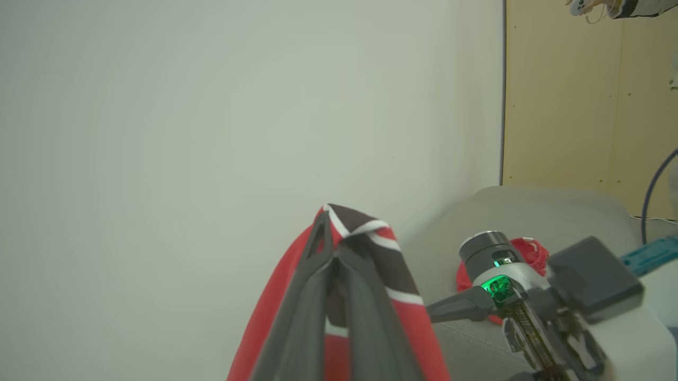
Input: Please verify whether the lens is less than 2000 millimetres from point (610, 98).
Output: yep
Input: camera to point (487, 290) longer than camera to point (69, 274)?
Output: nope
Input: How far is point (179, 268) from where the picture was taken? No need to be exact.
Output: 443 millimetres
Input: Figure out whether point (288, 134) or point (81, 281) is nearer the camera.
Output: point (81, 281)
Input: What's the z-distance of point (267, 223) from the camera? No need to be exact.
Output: 560 millimetres
